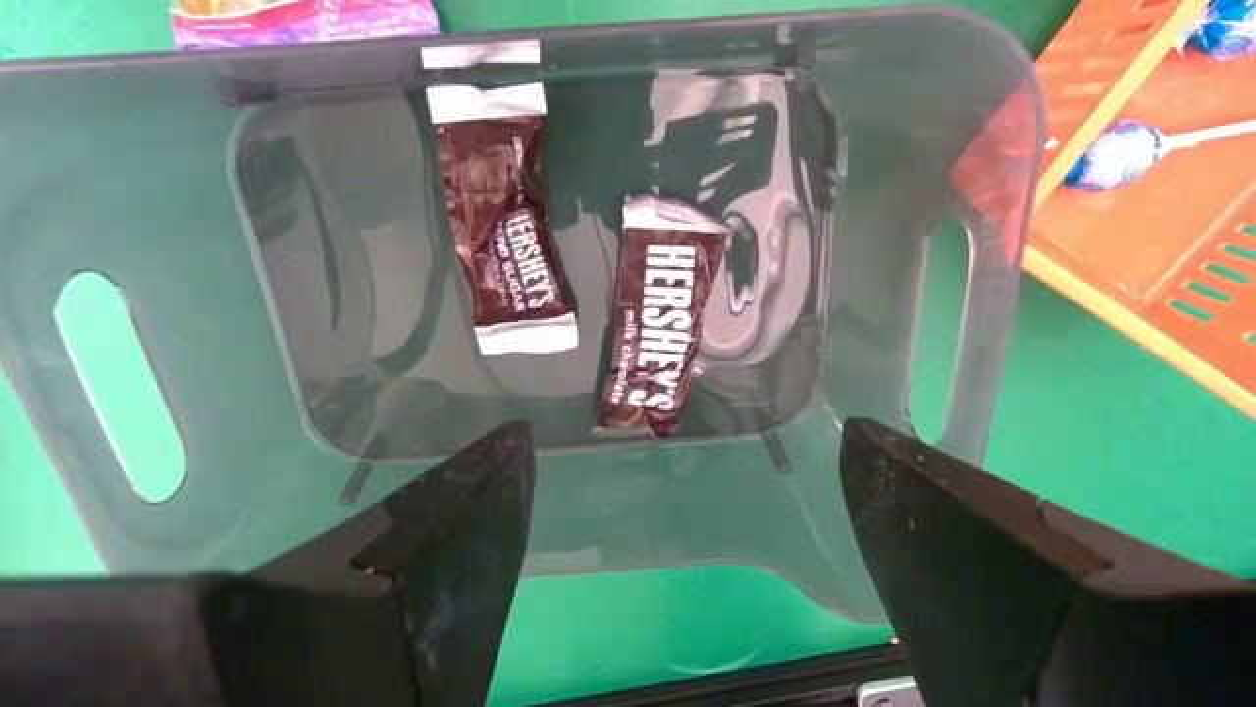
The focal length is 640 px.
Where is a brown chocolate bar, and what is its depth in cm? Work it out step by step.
Position in the image: (674, 236)
Edge pixels: (646, 428), (678, 203)
Apparent size = √((678 - 646)² + (428 - 203)²) = 227 px
Physical size ≈ 6.9 cm
Depth = focal length × physical size / apparent size = 640 × 6.9 / 227 = 19.5 cm
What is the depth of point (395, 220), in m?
0.193
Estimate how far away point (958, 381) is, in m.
0.142
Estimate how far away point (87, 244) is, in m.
0.136
